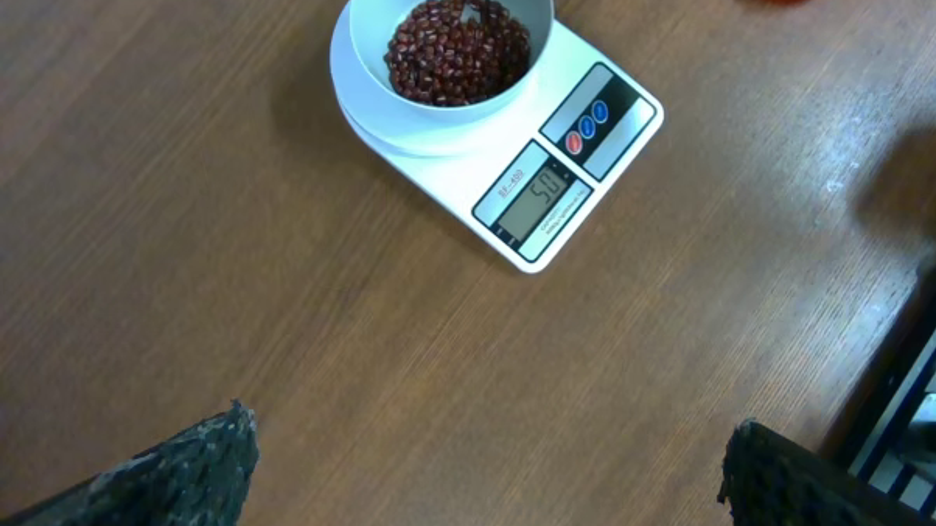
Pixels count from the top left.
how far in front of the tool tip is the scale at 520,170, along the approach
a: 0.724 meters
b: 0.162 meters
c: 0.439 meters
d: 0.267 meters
d: 0.267 meters
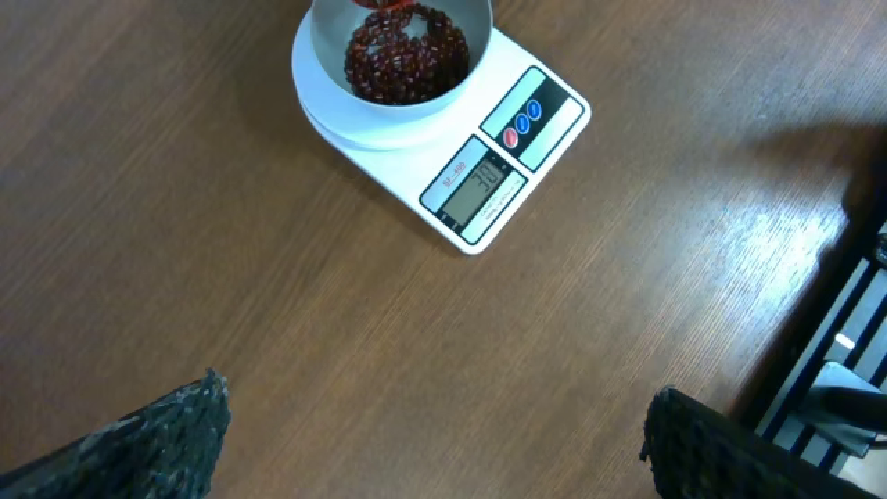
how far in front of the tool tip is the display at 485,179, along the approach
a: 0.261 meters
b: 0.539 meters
a: 0.261 meters
